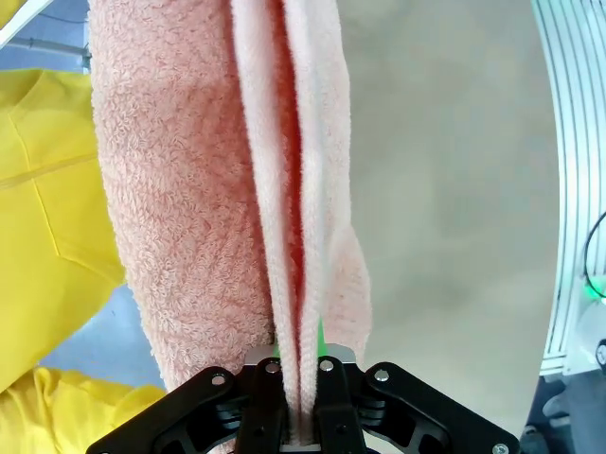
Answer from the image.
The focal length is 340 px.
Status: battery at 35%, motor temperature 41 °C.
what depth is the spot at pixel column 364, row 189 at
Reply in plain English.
Looks like 19.0 inches.
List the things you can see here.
Pink cloth, black gripper, yellow fabric, pale surface, ridged edging, dark cable
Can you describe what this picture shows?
A black gripper holds a fluffy pink cloth above a plain pale surface, with bright yellow fabric on the left and a ridged, light-coloured edge on the right.
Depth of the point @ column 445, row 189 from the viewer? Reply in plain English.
The camera is 17.8 inches from the point @ column 445, row 189.
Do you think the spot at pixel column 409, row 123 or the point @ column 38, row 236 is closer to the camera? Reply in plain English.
Going with the point @ column 38, row 236.
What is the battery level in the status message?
35%
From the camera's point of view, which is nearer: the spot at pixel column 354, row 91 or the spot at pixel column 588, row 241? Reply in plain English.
Pretty sure it's the spot at pixel column 354, row 91.
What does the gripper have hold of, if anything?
A fluffy pink cloth
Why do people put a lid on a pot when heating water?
The lid traps heat, so the water boils sooner.
